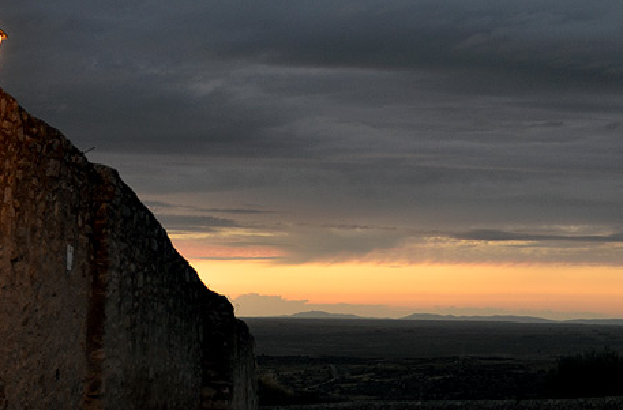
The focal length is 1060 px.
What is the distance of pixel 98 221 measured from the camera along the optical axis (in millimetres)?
11665

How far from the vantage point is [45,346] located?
10.3 m

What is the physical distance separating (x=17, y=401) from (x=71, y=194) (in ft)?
7.73

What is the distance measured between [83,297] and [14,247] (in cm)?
170

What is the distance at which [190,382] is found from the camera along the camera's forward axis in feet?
46.6

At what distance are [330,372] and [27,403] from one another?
54.3m

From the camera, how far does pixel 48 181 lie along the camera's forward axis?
34.5 ft

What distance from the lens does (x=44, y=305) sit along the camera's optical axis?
33.9 ft

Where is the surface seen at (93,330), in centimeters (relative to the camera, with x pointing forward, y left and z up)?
(1144, 236, -136)

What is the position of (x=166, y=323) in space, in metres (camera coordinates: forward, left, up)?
(13.22, 1.81, -1.48)

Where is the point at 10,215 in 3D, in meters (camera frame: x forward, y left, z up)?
(9.67, 2.77, -0.10)

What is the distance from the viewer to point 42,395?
10.3 m

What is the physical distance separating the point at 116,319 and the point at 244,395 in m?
4.26

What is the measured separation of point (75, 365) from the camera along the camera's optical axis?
11052 mm

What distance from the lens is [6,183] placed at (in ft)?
31.6

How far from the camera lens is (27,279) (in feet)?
32.7

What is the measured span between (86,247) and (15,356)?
195 cm
